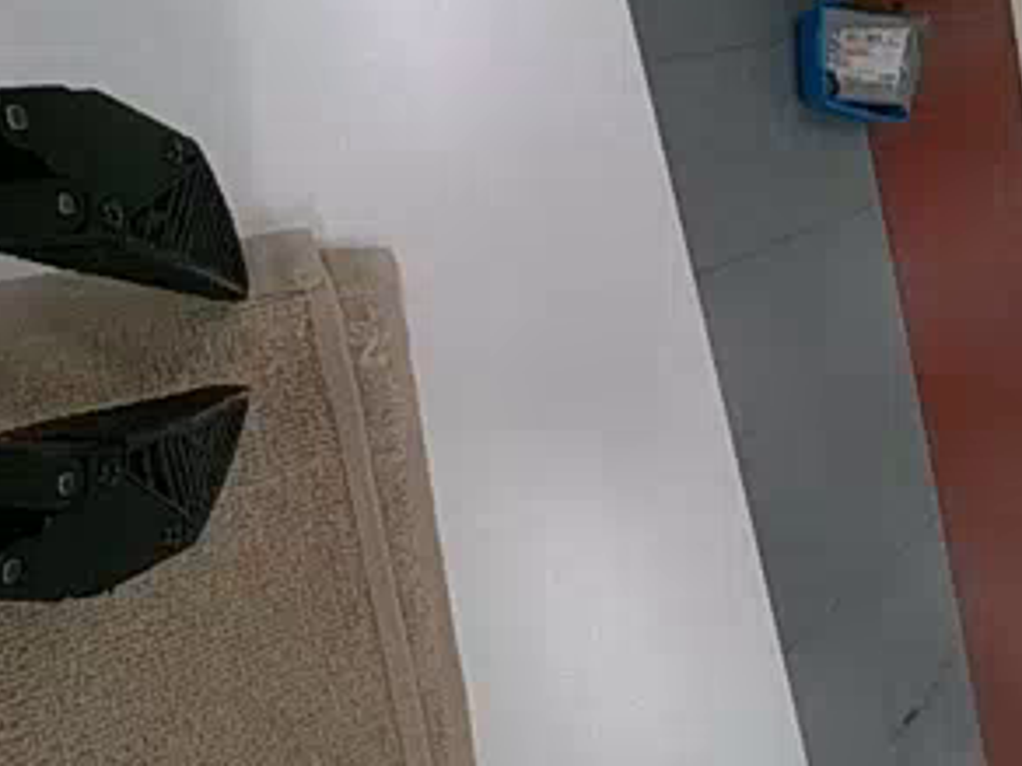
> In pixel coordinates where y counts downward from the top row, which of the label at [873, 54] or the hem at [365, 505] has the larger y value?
the hem
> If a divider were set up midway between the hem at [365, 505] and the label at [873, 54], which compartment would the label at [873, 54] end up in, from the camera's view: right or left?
right
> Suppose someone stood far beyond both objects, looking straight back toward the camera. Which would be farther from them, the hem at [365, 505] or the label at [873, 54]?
the hem
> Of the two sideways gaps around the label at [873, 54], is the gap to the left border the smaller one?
no
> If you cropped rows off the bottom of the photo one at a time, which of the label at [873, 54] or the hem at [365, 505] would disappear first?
the hem
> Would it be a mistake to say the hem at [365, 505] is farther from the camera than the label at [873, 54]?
yes
